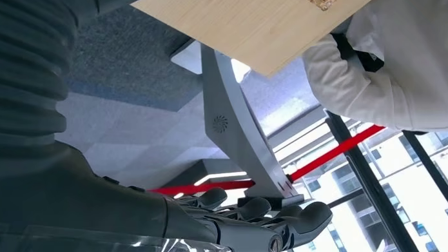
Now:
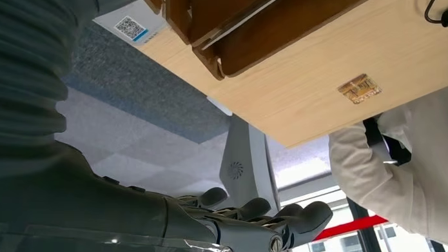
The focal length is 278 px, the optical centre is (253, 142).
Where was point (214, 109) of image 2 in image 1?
[183, 71]
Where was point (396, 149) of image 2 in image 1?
[369, 63]
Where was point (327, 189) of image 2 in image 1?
[310, 126]
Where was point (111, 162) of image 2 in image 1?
[94, 153]
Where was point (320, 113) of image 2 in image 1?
[291, 29]
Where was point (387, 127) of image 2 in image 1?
[356, 39]
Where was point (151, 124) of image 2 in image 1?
[122, 103]
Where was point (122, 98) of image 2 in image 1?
[84, 81]
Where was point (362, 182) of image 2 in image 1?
[344, 93]
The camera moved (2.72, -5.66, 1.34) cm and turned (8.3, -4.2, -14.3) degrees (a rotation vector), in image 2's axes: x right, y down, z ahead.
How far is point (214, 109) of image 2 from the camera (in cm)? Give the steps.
In image 1: (183, 71)
Lens distortion: small
With the camera's turn undone = (183, 71) rotated by (-8.3, 4.2, 14.3) degrees = (220, 101)
Shift in y = 101 − 109 = -8 px, too small to triangulate
Depth ≈ 181.3 cm
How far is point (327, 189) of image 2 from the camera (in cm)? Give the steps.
In image 1: (310, 126)
Lens distortion: small
With the camera's turn undone = (310, 126) rotated by (-8.3, 4.2, 14.3) degrees = (329, 184)
Shift in y = 184 − 189 = -5 px, too small to triangulate
Depth ≈ 338.4 cm
